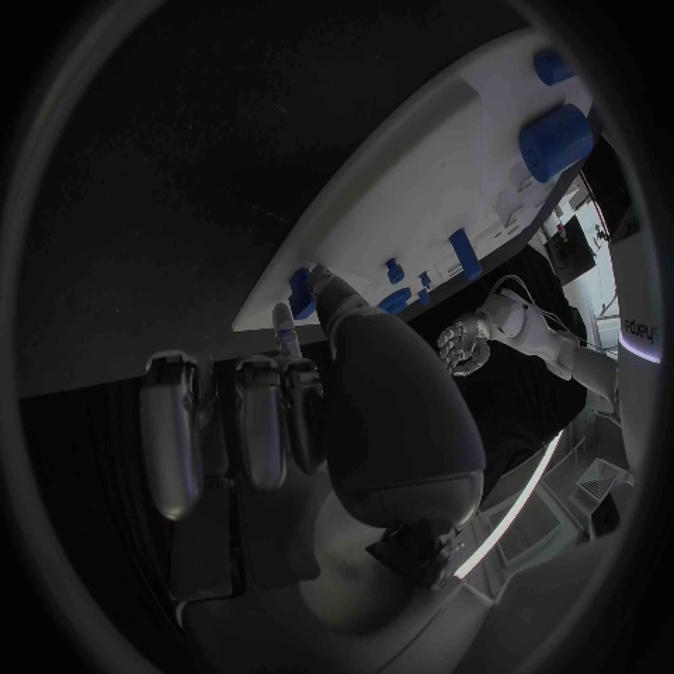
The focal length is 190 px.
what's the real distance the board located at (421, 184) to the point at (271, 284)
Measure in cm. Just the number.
11.3
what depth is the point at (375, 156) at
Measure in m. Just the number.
0.071
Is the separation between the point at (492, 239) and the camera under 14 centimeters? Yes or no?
no
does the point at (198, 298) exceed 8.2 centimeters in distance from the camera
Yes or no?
yes
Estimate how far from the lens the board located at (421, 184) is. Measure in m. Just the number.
0.080
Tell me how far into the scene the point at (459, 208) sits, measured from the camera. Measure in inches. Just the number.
4.3
